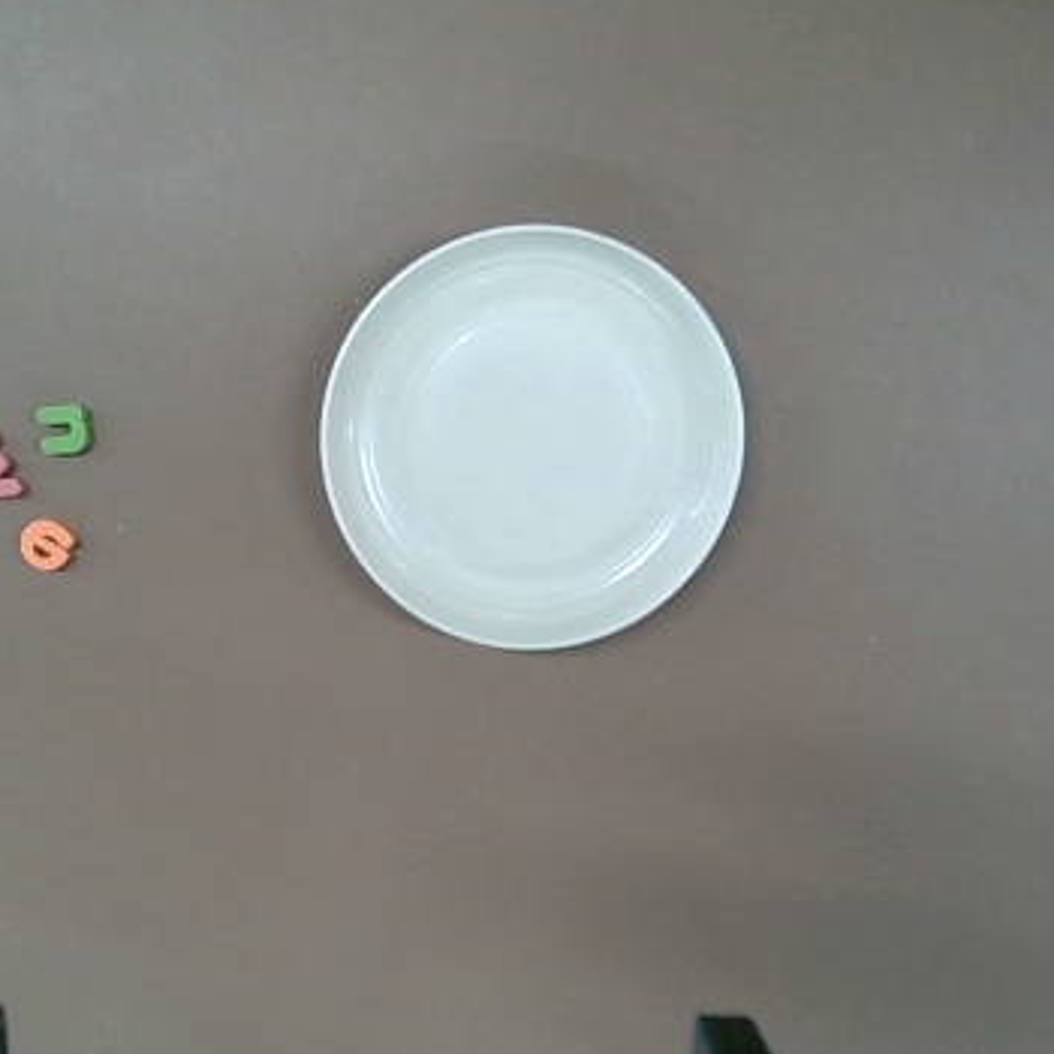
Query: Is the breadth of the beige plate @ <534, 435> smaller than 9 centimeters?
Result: no
